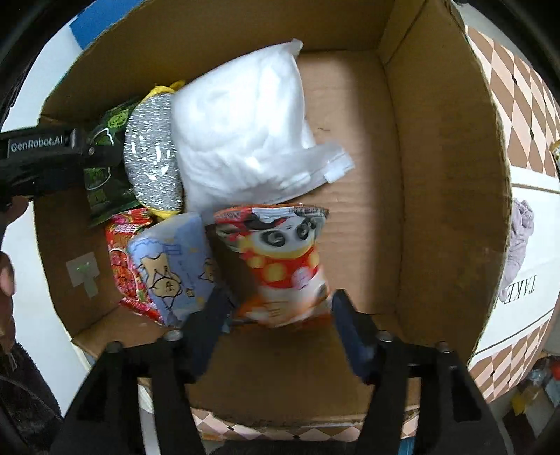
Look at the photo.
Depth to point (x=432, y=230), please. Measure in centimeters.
Its depth is about 11.0 cm.
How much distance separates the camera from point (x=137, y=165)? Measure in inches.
About 5.6 in.
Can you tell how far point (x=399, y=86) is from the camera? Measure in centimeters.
I'd estimate 11.0 cm.
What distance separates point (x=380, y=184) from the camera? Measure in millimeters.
150 mm from the camera.
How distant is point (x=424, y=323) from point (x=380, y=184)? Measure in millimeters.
About 109 mm apart.
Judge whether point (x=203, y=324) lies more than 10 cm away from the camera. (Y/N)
N
